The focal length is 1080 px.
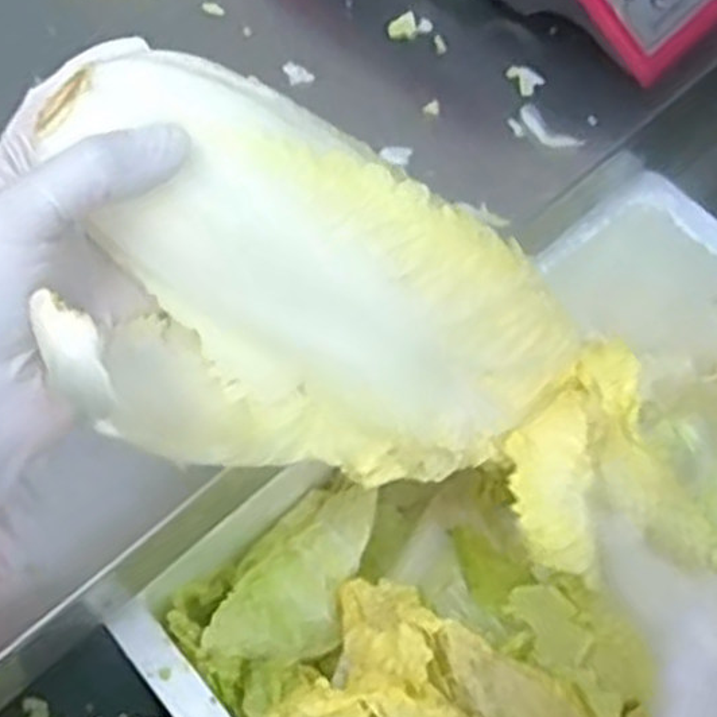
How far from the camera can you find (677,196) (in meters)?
0.64

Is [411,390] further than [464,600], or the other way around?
[464,600]

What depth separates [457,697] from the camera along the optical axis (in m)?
0.49

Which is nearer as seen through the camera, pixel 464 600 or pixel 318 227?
pixel 318 227

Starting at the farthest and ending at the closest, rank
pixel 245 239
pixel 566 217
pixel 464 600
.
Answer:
pixel 566 217 > pixel 464 600 > pixel 245 239

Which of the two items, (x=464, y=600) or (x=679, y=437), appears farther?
(x=679, y=437)

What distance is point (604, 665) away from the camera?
1.641 feet

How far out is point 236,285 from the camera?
0.35 meters

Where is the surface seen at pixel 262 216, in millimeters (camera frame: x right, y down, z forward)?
(-31, -46, 346)

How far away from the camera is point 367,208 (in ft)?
1.19

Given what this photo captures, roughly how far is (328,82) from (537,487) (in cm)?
28.6

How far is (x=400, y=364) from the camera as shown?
0.37m

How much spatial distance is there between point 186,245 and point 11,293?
0.06 m

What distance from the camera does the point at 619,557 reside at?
0.45 metres

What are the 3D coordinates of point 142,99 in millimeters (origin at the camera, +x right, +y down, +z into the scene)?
(-68, -81, 336)

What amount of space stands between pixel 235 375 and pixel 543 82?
1.058 feet

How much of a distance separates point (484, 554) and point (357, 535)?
0.211ft

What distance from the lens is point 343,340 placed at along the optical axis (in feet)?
1.20

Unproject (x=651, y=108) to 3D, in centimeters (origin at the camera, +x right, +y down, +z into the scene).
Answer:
(16.2, -13.8, 59.1)

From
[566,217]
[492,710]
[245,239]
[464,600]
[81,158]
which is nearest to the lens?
[81,158]

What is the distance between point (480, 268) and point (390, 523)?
260 millimetres

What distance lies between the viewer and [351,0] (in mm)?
630

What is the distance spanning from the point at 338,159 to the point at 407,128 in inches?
9.15
